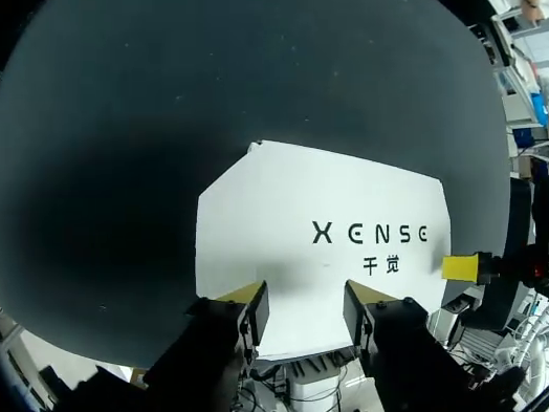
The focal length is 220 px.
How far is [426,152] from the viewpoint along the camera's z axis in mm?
230

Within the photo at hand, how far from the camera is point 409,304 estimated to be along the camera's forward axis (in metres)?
0.074

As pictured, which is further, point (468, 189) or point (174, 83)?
point (468, 189)

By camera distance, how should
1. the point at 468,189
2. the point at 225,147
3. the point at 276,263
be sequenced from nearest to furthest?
1. the point at 276,263
2. the point at 225,147
3. the point at 468,189

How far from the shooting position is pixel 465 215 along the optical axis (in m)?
0.263

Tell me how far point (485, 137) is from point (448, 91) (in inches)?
6.16

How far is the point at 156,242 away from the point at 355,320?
161 mm

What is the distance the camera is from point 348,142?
202 millimetres

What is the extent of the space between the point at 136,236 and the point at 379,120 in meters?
0.267

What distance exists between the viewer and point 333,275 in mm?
160

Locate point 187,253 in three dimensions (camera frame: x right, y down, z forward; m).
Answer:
(-0.075, 0.039, 0.174)

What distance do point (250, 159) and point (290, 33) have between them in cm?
15.6

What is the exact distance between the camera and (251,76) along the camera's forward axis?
0.176 m

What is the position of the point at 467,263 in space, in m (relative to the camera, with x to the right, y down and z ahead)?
(0.162, 0.051, 0.130)

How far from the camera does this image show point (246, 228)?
149 mm

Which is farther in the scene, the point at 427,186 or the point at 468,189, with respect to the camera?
the point at 468,189

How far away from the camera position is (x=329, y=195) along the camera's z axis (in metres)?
0.162

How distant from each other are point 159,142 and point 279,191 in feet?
0.363

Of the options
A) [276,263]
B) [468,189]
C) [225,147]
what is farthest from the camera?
[468,189]

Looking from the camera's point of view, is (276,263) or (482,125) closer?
(276,263)

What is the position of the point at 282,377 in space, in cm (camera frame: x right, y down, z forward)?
(0.4, 88.8, 89.0)

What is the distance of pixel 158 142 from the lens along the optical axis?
0.535 ft

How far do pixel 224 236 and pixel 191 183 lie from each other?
5.8 centimetres
